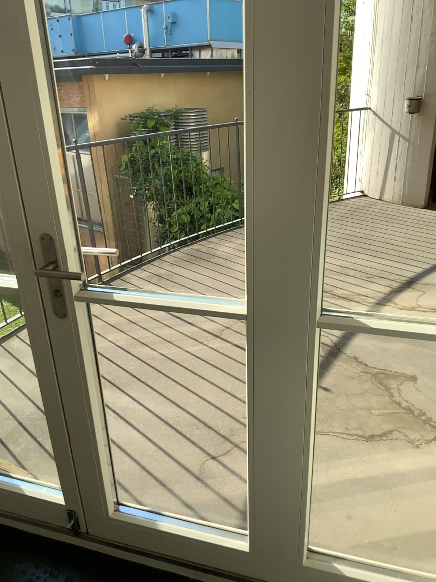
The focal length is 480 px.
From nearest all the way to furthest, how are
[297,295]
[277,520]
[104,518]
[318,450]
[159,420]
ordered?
[297,295]
[277,520]
[104,518]
[318,450]
[159,420]

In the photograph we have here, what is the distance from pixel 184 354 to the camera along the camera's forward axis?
2.66 m

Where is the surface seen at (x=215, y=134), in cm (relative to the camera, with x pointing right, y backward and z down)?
(-3, -409, -131)

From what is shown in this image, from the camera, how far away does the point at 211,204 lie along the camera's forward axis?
4168 mm

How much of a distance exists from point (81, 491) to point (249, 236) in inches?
41.7

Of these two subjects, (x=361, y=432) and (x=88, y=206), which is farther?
(x=88, y=206)

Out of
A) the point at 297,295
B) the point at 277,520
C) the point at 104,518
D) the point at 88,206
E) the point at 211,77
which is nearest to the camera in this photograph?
the point at 297,295

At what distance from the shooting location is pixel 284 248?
102cm

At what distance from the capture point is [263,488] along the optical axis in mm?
1318

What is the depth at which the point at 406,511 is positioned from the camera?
68.4 inches

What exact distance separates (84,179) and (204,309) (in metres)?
1.75

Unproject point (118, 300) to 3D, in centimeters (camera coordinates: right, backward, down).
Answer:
(-26, -124, 3)

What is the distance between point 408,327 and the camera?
3.35 feet

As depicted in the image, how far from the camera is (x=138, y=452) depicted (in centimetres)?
204

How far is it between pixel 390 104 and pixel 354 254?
2.25 feet

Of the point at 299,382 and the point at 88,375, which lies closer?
the point at 299,382

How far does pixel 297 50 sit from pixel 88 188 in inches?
80.3

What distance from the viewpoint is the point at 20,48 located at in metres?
1.03

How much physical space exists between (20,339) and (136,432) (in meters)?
0.70

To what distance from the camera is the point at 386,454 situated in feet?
6.54

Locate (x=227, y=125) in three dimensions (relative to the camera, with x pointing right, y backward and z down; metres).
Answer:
(0.07, -4.10, -1.39)

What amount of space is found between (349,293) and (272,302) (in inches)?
54.8

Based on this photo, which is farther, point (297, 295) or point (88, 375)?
point (88, 375)
